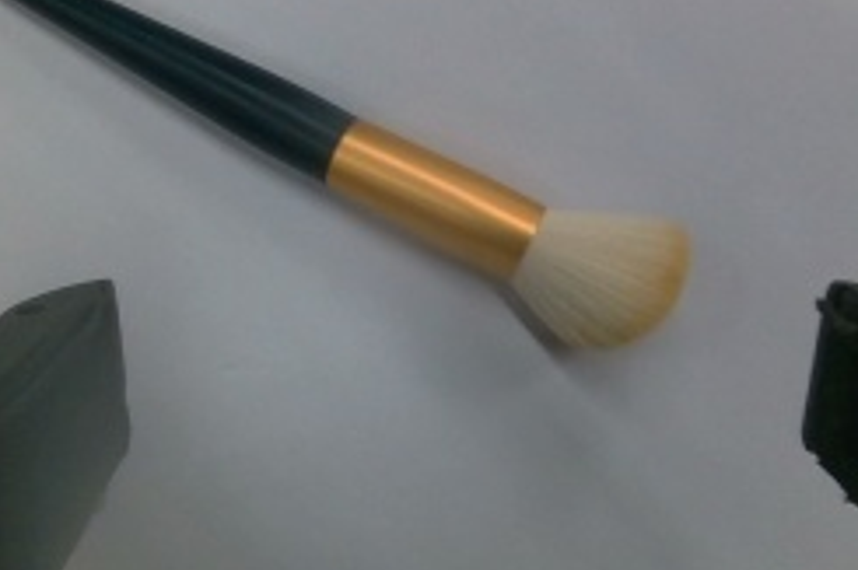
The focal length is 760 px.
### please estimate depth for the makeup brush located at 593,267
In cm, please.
15.1 cm.

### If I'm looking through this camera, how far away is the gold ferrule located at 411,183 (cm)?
16.1 cm.

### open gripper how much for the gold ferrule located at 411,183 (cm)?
1.7 cm.

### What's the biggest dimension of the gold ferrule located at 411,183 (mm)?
45 mm.

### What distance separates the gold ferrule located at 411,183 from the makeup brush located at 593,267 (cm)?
4.1 cm.

